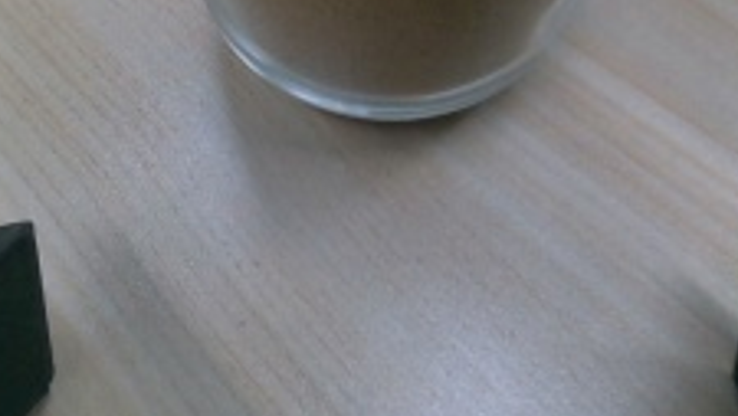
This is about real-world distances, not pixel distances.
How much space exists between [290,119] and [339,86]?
0.01 m

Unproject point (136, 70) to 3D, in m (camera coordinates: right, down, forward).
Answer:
(-0.051, -0.030, 0.154)

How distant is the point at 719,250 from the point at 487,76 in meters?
0.06

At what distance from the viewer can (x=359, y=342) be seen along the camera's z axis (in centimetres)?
13.0

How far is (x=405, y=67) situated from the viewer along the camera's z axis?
135 millimetres

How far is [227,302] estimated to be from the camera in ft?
0.43

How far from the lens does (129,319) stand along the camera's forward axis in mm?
129

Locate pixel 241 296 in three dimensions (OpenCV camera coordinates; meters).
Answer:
(-0.024, 0.017, 0.133)

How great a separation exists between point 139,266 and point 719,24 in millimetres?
139

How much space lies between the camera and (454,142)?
0.493ft

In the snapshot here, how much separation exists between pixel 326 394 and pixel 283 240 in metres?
0.03

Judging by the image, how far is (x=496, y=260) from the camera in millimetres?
139

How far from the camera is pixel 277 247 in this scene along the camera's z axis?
138 mm

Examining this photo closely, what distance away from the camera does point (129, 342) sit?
0.13 meters

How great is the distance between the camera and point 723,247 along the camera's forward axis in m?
0.14

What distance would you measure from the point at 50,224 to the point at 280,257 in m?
0.05

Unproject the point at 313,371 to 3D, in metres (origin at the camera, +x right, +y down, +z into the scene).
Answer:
(-0.010, 0.029, 0.127)
